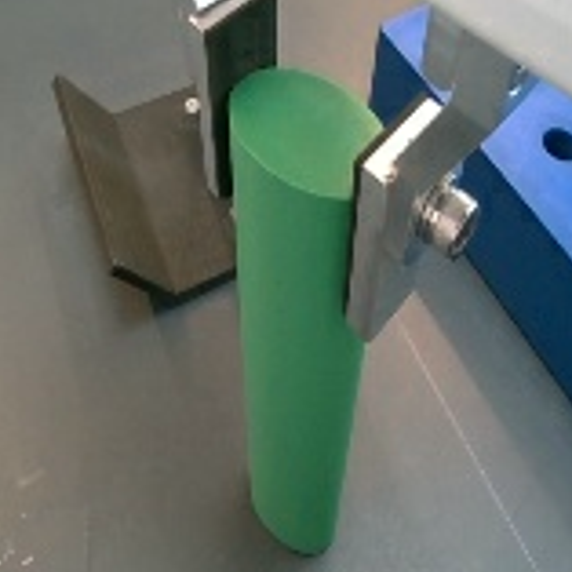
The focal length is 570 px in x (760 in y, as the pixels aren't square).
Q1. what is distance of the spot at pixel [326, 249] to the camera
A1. Approx. 138 mm.

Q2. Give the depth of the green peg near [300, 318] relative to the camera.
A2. Approx. 152 mm.

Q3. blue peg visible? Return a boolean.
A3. False

